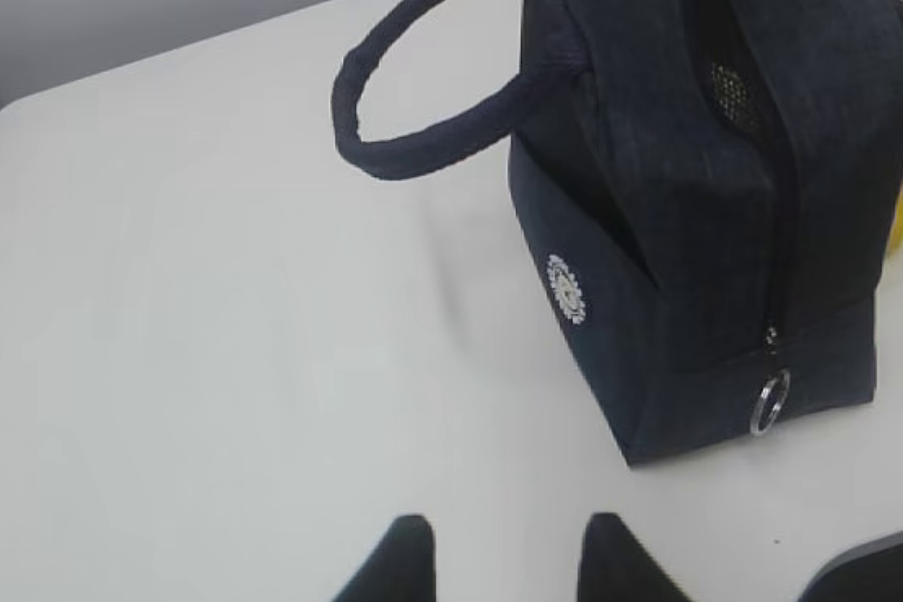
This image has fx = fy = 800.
<question>How far do I shift left or right to line up with the bag near (708, 163)? I need it in inches.</question>
<answer>Right 2.7 inches.</answer>
<question>I'm trying to aim at the handle strap near (422, 152) — tell me the sideways and up/down shift. I need it in inches.</question>
<answer>Left 1.2 inches, up 1.5 inches.</answer>
<question>How far is the round white logo from the end of the gripper fingers? I need it in inches.</question>
<answer>10.8 inches.</answer>
<question>Tell me the along-axis distance from the gripper's tips to the bag near (708, 163). I need it in inches.</question>
<answer>6.7 inches.</answer>
<question>How much further along its pointing direction must the tool tip go to reach the level of the handle strap near (422, 152)? I need it in inches.</question>
<answer>8.4 inches.</answer>
